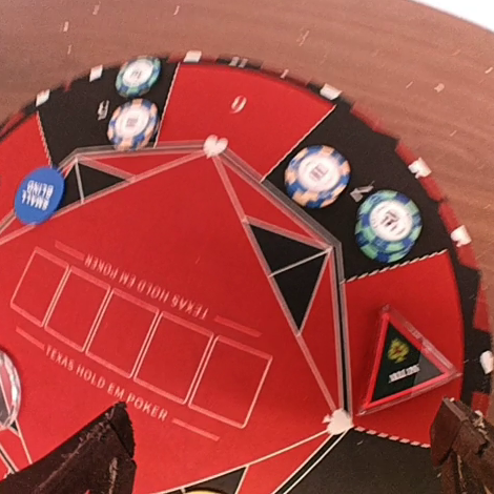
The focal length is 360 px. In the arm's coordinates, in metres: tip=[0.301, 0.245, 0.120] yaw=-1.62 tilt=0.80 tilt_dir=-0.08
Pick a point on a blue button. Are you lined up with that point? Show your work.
Blue button: at (40, 189)
Going straight down, the gripper lands at: (280, 403)
Gap right in the picture ≈ -0.183 m
Gap up in the picture ≈ 0.140 m
Picture right, in the arm's axes = (cos(yaw), sin(yaw)) = (cos(-1.62), sin(-1.62)) = (-0.049, -0.999)
Picture up, in the arm's axes = (-sin(yaw), cos(yaw)) = (0.999, -0.049)
Move = gap right × picture right + gap up × picture up = -0.183 × (-0.049, -0.999) + 0.140 × (0.999, -0.049) = (0.149, 0.176) m
New position = tip + move = (0.301, 0.245) + (0.149, 0.176) = (0.450, 0.421) m
Distance to move = √(0.149² + 0.176²) = 0.231 m
Lined up (within 0.02 m)? 0.231 ≥ 0.02, so no
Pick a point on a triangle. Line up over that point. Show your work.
Triangle: at (281, 251)
Going straight down, the gripper lands at: (280, 403)
Gap right in the picture ≈ 0.001 m
Gap up in the picture ≈ 0.093 m
Picture right, in the arm's axes = (cos(yaw), sin(yaw)) = (cos(-1.62), sin(-1.62)) = (-0.049, -0.999)
Picture up, in the arm's axes = (-sin(yaw), cos(yaw)) = (0.999, -0.049)
Move = gap right × picture right + gap up × picture up = 0.001 × (-0.049, -0.999) + 0.093 × (0.999, -0.049) = (0.093, -0.006) m
New position = tip + move = (0.301, 0.245) + (0.093, -0.006) = (0.394, 0.239) m
Distance to move = √(0.093² + (-0.006)²) = 0.093 m
Lined up before moving (within 0.02 m)? 0.093 ≥ 0.02, so no
